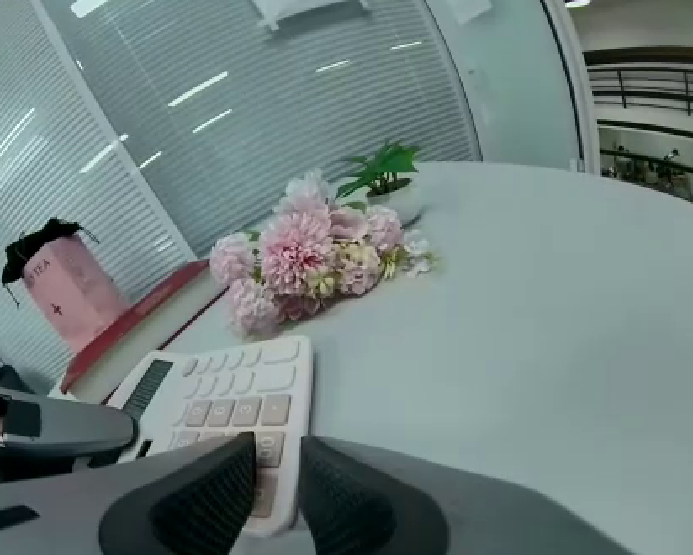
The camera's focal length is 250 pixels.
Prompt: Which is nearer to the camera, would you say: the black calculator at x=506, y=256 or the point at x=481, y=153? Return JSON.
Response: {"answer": null}

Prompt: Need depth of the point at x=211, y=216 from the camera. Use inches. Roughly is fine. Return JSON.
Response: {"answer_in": 28}

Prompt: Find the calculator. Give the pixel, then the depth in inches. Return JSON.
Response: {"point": [219, 394], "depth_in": 5}

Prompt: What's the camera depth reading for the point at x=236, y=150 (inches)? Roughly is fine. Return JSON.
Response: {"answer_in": 26}

